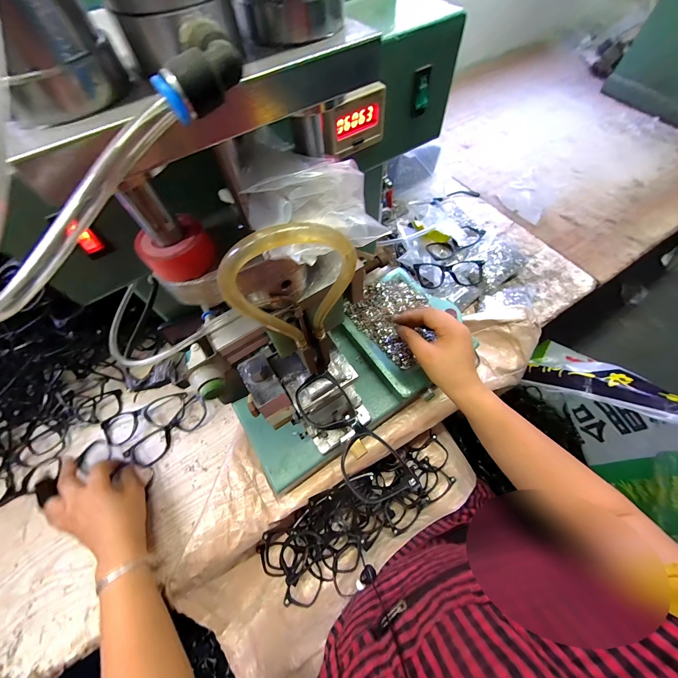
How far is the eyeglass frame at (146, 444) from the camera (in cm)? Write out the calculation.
Opposite edges: (124, 458), (199, 396)
True span ~ 15.7 cm
Apparent span = sqrt((199 - 124)**2 + (458 - 396)**2) = 97 px
Focal length ~ 290 px
Depth = focal length * true span / apparent span = 290 * 15.7 / 97 = 46.9 cm
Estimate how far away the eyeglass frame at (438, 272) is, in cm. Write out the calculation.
Opposite edges: (414, 276), (482, 272)
True span ~ 12.9 cm
Apparent span = sqrt((482 - 414)**2 + (276 - 272)**2) = 68 px
Depth = focal length * true span / apparent span = 290 * 12.9 / 68 = 55.0 cm
